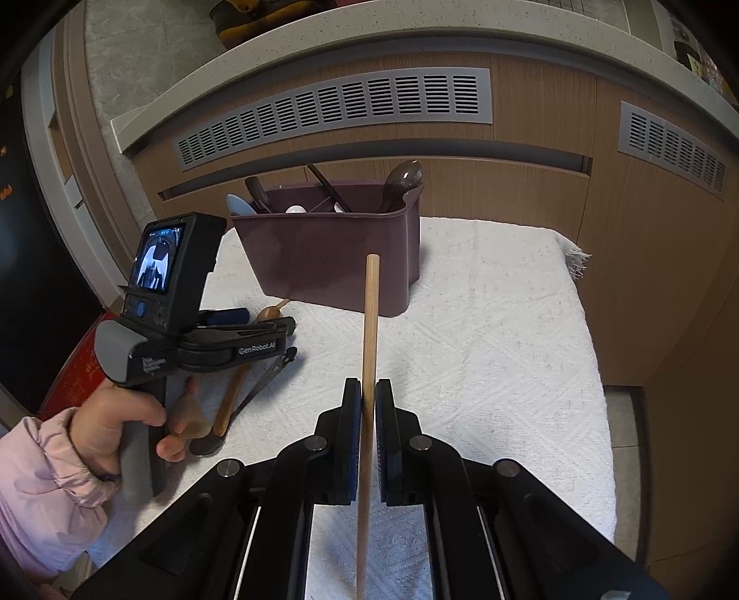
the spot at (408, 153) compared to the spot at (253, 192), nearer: The spot at (253, 192)
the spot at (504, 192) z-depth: 345 mm
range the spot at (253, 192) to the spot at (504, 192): 331 mm
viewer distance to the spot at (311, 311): 295 mm
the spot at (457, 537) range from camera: 40 mm
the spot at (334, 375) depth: 236 mm
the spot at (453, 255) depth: 328 mm
